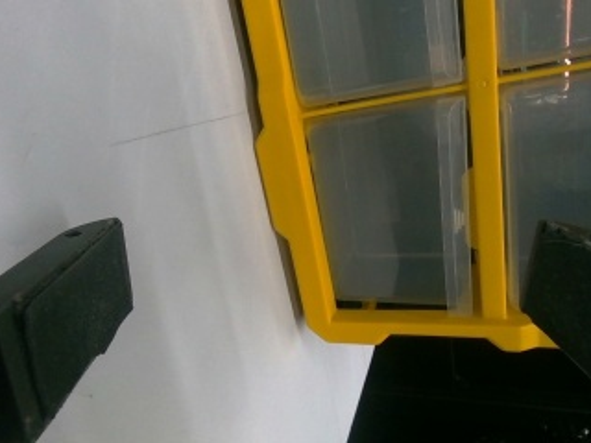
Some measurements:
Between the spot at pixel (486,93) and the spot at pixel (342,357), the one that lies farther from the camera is the spot at pixel (342,357).
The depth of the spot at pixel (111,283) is 8.4 cm.
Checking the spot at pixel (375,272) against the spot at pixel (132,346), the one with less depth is the spot at pixel (132,346).
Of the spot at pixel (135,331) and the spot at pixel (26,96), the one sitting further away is the spot at pixel (135,331).
